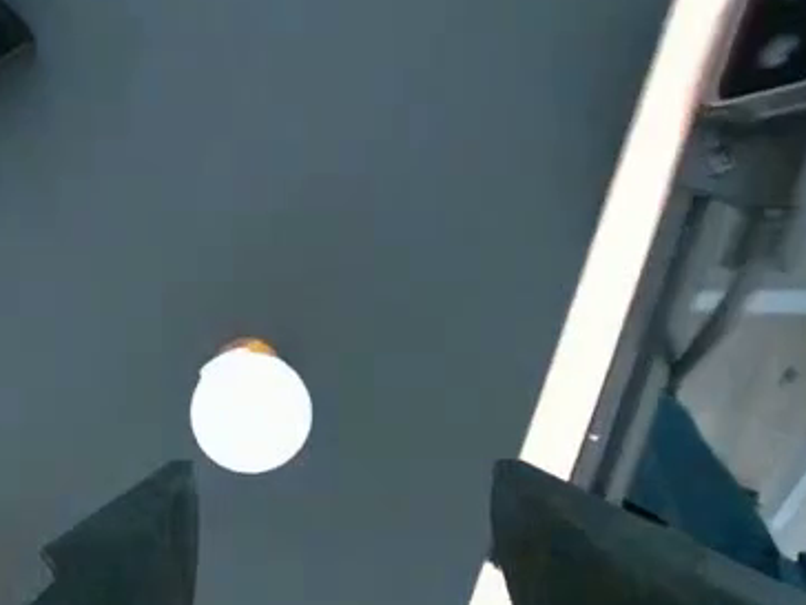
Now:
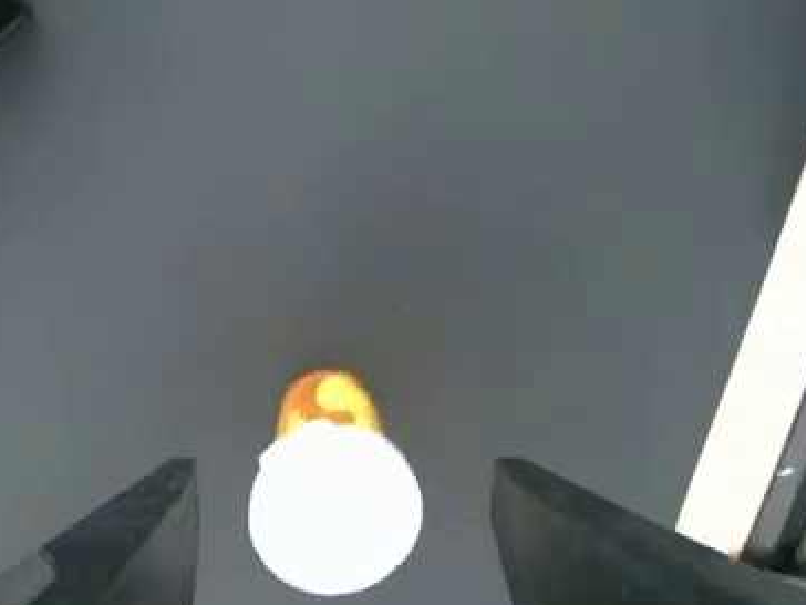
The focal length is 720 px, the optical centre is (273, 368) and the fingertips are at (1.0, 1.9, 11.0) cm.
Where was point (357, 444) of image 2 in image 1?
[267, 368]
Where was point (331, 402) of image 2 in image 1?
[248, 350]
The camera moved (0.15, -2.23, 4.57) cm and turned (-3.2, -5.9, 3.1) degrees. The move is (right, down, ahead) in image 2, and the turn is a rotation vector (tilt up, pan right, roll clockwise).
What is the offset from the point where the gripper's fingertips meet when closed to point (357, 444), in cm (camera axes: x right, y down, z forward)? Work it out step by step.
In image 1: (267, 368)
Lens distortion: small
Without the rotation = (267, 368) rotated by (3.2, 5.9, -3.1) degrees = (340, 326)
Disparity in y = 326 - 444 = -118 px
Pixels from centre = 326 - 368 = -42 px
Depth = (focal length * move down - pixels from centre * move ahead) / disparity = (720 * (-2.23) - (-42) * 4.57) / (-118) = (-1605.6 - (-191.94)) / (-118) = -1413.66 / (-118) = 12.0 cm
Right of the camera = (x - centre x) * depth / focal length = (357 - 273) * 12.0 / 720 = 1.4 cm
Down from the camera = (y - centre y) * depth / focal length = (444 - 368) * 12.0 / 720 = 1.3 cm
From the fingertips = (right, down, depth) - fingertips = (1.4, 1.3, 12.0) - (1.0, 1.9, 11.0) = (0.4, -0.6, 1.0) cm
Is that point where the fingertips would close? maybe
